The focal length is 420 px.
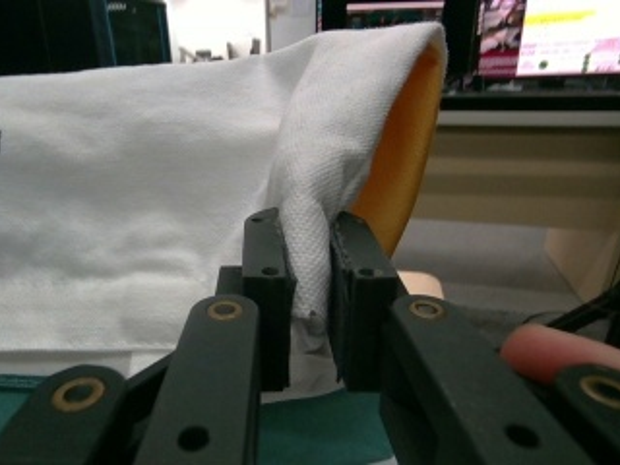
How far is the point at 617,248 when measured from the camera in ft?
5.077

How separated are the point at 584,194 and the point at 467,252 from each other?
678mm

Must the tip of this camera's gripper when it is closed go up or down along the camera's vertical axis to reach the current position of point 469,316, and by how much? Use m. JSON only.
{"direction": "down", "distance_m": 0.313}

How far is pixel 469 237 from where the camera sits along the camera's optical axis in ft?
7.499

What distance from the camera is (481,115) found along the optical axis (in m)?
1.434

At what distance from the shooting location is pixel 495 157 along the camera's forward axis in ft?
4.884

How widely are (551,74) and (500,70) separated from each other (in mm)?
180

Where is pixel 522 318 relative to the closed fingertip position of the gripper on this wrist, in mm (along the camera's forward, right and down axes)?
(1513, 785, 315)

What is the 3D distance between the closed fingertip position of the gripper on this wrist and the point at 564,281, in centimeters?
206.5

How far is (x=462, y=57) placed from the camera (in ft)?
5.685

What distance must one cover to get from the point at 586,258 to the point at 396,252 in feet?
2.515

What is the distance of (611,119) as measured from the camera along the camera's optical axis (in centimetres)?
139.2

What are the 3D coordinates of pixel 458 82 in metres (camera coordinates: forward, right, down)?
(1.721, 0.587, -0.599)

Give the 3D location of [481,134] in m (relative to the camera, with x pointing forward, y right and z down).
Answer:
(1.462, 0.574, -0.330)

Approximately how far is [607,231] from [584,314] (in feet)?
1.418

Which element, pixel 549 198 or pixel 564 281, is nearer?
pixel 549 198

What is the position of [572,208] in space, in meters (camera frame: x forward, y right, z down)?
(1.525, 0.906, -0.084)

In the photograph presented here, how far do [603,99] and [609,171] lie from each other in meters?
0.512

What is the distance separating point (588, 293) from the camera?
1.699m

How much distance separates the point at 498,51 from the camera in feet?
5.587

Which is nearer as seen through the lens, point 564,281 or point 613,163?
point 613,163

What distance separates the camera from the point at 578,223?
1.545 metres

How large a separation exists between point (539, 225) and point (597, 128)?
14.08 inches

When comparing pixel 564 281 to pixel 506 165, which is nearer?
pixel 506 165
